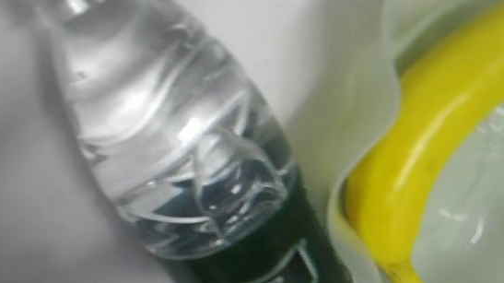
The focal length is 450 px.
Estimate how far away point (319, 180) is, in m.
0.208
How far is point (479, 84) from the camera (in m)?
0.171
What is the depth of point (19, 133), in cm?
15.0
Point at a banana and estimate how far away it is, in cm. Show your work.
Pixel: (453, 87)
Edge pixels: (377, 262), (472, 21)
Size in pixels = sqrt((472 - 377)^2 + (262 - 21)^2) = 259 px
Real size ≈ 9.9 cm
Distance from the camera = focal length * real size / size in pixels = 450 * 9.9 / 259 = 17.2 cm
